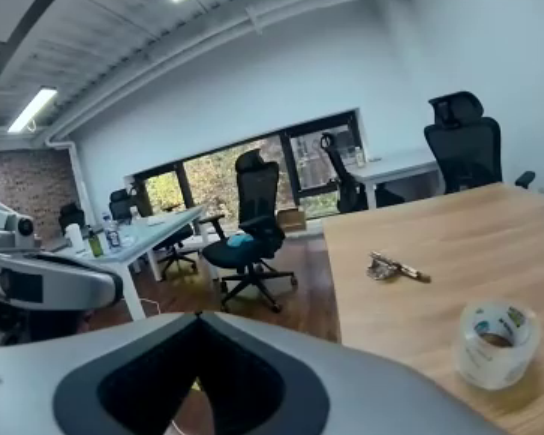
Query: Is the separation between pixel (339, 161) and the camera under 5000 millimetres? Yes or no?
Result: Yes
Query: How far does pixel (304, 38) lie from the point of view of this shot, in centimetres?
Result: ~230.9 centimetres
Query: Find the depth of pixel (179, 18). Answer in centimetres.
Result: ~199.8 centimetres
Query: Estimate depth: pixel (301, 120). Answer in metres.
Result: ~2.648 metres
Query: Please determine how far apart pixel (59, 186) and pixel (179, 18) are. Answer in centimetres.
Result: ~351.8 centimetres
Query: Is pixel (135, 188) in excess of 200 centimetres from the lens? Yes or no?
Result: Yes
